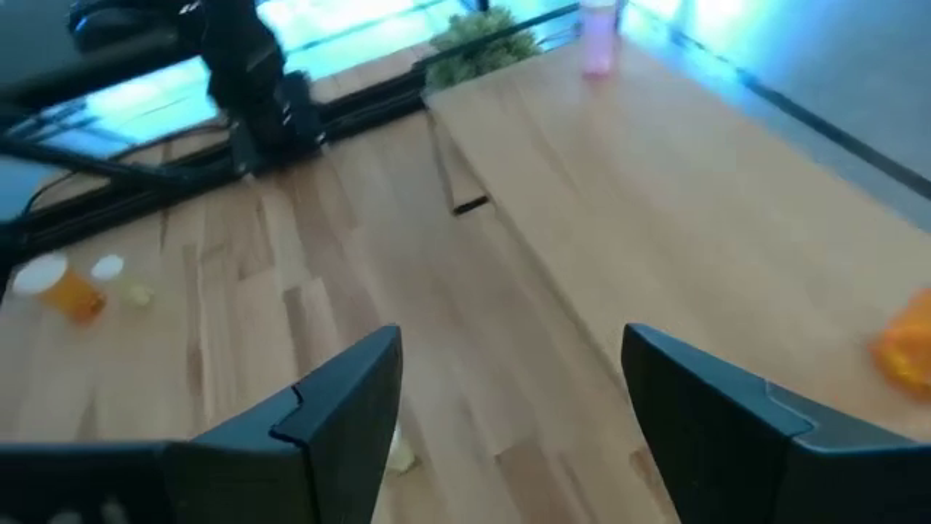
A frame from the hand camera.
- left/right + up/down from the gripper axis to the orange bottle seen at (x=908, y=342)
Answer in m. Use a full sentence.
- Aligning the claw with the orange bottle seen at (x=908, y=342) in the gripper frame takes 0.180m to the right and 0.050m down.
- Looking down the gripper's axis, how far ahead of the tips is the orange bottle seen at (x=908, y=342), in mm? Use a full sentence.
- The approach-axis offset between the TCP and the orange bottle seen at (x=908, y=342) is 86mm.
